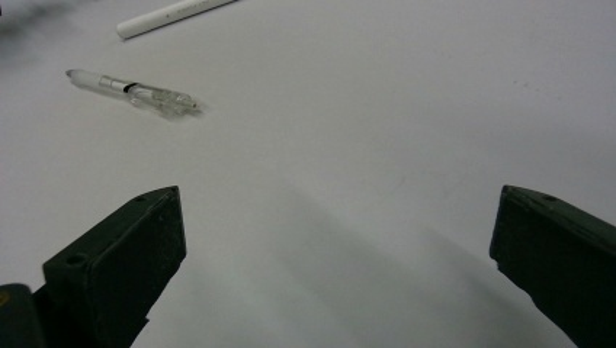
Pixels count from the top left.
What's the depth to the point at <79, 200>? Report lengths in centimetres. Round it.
I'd say 18 cm.
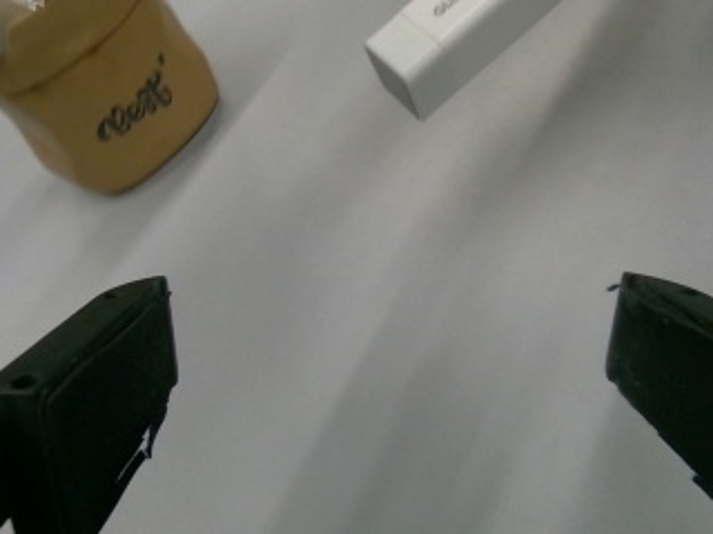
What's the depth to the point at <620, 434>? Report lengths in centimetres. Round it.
I'd say 13 cm.
